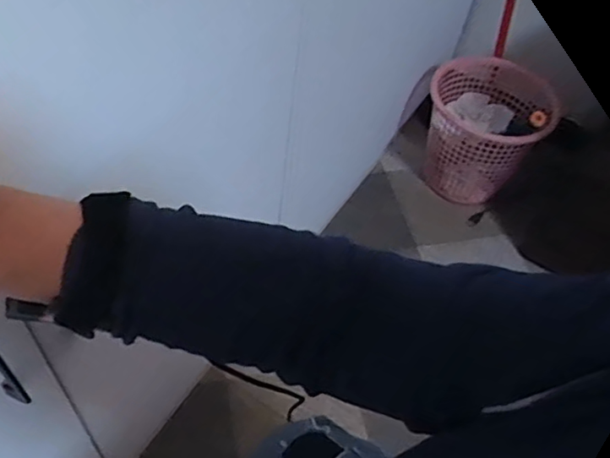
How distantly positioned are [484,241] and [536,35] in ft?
1.25

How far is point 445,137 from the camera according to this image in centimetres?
106.9

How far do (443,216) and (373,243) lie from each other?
152 mm

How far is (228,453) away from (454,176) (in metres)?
0.65

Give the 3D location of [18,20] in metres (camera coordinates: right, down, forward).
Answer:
(-0.432, -0.314, 0.877)

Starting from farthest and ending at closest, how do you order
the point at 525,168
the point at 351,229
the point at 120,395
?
the point at 351,229 → the point at 525,168 → the point at 120,395

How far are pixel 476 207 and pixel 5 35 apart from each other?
883mm

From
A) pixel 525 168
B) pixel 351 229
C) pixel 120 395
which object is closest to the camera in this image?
pixel 120 395

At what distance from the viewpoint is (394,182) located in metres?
1.26

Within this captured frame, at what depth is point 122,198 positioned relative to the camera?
33.7cm

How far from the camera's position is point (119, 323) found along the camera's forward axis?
0.34m

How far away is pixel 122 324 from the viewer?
0.34m

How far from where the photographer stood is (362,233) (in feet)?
3.87

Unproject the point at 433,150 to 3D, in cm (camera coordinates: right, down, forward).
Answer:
(24.5, -14.8, 110.6)

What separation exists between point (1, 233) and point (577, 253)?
100.8cm

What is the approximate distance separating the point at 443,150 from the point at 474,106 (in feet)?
0.37

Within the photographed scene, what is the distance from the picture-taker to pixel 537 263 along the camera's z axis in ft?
3.55

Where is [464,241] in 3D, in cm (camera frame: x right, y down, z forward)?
(30.9, 2.4, 113.0)

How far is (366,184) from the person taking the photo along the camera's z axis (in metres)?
1.26

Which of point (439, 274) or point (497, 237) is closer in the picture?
point (439, 274)

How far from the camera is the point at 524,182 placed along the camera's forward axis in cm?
106.9

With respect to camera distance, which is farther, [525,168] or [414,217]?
[414,217]

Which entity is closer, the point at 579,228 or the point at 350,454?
the point at 350,454
